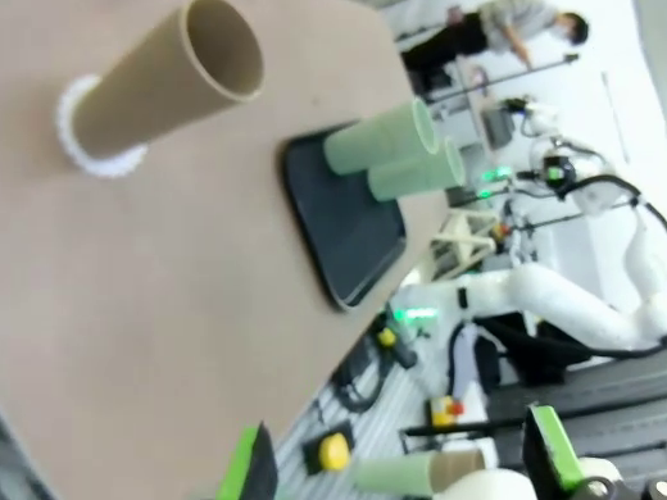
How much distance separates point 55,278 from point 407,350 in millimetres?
898

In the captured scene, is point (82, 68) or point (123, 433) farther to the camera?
point (82, 68)

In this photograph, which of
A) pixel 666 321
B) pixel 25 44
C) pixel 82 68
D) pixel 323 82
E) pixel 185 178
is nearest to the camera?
pixel 25 44

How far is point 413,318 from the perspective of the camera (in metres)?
1.169

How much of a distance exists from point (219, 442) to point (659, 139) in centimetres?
398.8

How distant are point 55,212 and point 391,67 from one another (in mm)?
974

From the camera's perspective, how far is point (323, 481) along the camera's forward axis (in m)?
0.772

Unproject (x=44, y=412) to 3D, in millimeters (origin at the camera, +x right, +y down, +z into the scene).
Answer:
(-212, 116, 280)

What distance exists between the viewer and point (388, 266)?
0.808 m

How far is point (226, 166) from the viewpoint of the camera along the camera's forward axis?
518mm

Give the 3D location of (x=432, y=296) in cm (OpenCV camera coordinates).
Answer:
(25.5, 12.0, 117.8)

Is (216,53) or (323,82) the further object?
(323,82)

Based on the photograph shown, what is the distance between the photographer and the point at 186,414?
39.5cm

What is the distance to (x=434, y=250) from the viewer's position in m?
2.456

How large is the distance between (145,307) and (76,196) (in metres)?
0.113

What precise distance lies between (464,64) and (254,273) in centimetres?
232.2

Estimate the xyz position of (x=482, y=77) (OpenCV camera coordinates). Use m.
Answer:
(0.895, -1.054, 2.606)

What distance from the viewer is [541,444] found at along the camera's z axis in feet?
0.327

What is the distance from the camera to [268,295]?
1.762ft

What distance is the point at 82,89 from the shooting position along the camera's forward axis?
0.360 m

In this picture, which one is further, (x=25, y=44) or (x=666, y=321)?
(x=666, y=321)

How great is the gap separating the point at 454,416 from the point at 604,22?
3275 mm

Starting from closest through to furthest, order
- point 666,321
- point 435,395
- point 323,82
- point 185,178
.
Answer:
point 185,178 → point 323,82 → point 666,321 → point 435,395
